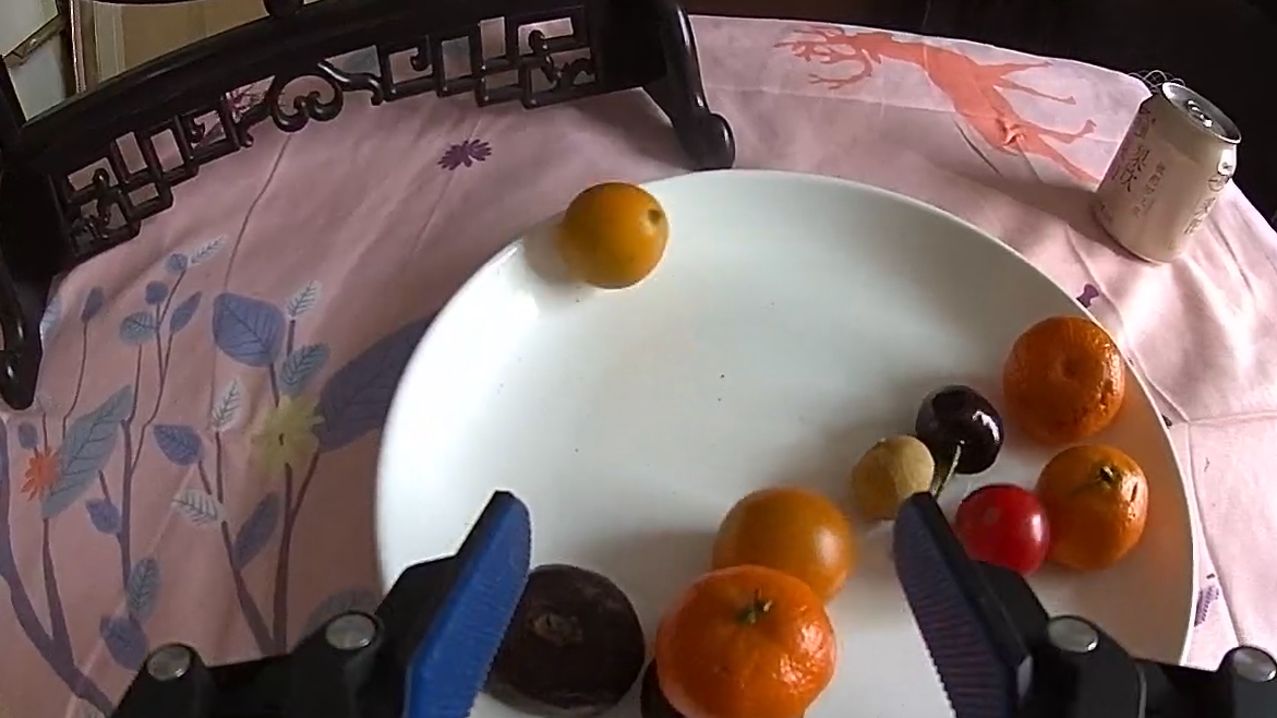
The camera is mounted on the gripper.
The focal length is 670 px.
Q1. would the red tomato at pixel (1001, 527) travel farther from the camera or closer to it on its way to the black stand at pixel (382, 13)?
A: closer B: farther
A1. B

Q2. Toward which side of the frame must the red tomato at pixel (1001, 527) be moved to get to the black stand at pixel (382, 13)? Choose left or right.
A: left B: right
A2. A

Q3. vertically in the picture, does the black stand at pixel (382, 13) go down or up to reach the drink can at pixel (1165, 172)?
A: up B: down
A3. B

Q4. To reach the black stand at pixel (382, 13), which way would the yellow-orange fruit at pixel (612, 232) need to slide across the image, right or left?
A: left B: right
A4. A

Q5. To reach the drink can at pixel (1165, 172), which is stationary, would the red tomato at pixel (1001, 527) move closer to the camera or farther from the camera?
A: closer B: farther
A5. B

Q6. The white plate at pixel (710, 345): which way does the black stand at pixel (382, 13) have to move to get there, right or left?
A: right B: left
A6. A

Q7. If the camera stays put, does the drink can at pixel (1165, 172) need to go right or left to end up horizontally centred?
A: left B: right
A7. A

